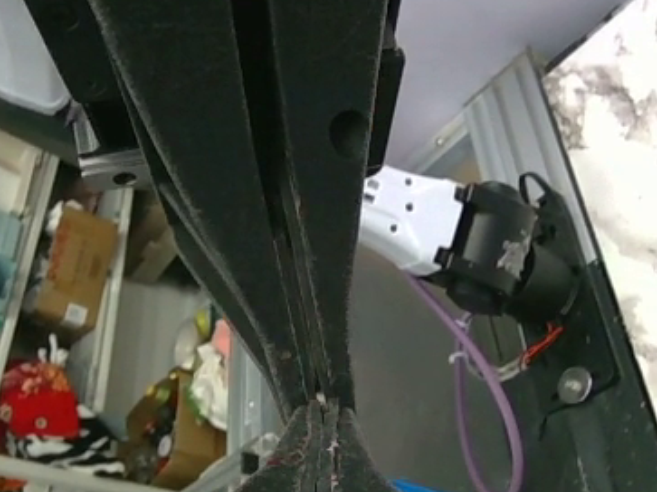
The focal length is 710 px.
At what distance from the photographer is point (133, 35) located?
0.116 m

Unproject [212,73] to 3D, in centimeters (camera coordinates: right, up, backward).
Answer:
(-1.9, 2.8, -12.3)

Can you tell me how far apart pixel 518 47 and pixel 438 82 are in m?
0.091

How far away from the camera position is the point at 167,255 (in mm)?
2720

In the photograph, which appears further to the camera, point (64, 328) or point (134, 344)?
point (134, 344)

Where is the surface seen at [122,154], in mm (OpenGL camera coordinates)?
(-52, 23, -185)

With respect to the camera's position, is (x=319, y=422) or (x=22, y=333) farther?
(x=22, y=333)

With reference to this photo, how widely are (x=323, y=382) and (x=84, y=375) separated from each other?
2.220m

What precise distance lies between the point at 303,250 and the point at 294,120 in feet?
0.084

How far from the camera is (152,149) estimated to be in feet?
0.524

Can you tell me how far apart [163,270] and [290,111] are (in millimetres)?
2749

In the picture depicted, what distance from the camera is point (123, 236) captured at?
99.54 inches

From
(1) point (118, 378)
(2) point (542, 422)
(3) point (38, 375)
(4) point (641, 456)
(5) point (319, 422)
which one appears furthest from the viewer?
(1) point (118, 378)

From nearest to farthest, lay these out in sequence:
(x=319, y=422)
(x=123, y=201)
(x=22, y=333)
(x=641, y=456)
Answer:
(x=319, y=422)
(x=641, y=456)
(x=22, y=333)
(x=123, y=201)

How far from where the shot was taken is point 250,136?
13.2cm

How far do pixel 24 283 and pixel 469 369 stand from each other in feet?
6.311

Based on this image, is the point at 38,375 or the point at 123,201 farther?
the point at 123,201

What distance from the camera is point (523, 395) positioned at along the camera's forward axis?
583mm

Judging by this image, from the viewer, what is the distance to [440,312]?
0.519 m

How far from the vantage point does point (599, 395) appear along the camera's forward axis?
1.725 feet

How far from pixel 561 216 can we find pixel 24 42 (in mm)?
453

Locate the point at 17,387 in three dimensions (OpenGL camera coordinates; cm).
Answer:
(-88.7, -40.6, -202.1)

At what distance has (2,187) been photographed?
2425mm
